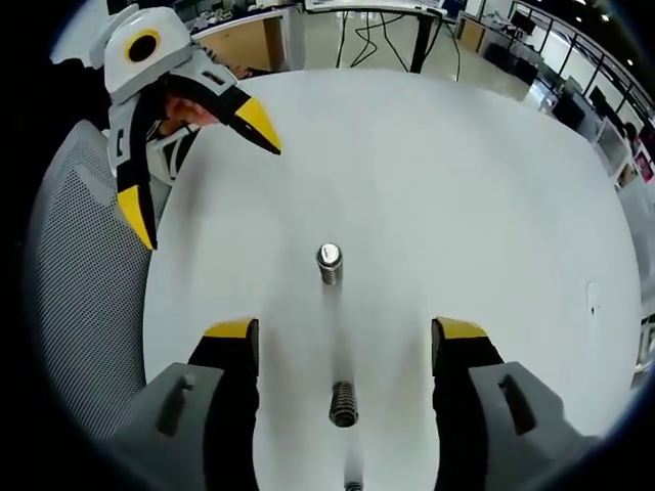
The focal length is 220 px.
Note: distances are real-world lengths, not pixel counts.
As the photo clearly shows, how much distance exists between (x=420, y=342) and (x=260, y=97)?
410 mm

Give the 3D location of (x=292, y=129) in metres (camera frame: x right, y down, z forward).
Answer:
(-0.058, -0.139, 0.258)

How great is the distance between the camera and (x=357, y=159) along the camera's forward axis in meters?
0.232

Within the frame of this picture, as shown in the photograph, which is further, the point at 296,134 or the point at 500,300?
the point at 296,134

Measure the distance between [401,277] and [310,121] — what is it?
0.230 meters

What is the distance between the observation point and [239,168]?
0.753 feet

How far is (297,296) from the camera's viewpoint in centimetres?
16.6

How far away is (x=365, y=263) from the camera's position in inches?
7.02

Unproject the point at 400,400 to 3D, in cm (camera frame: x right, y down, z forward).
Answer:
(4.9, 12.7, 12.5)

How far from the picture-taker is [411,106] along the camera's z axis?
28.8cm

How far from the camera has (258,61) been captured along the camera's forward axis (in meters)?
1.255

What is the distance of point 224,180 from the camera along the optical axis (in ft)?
0.727

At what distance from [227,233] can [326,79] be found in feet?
1.086

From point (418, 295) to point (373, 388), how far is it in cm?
8.3

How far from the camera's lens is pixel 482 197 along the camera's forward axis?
213mm

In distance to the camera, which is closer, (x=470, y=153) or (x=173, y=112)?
(x=173, y=112)

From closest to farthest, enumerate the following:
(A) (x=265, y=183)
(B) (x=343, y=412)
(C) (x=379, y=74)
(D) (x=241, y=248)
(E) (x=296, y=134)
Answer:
(B) (x=343, y=412)
(D) (x=241, y=248)
(A) (x=265, y=183)
(E) (x=296, y=134)
(C) (x=379, y=74)

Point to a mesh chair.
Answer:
[87, 298]
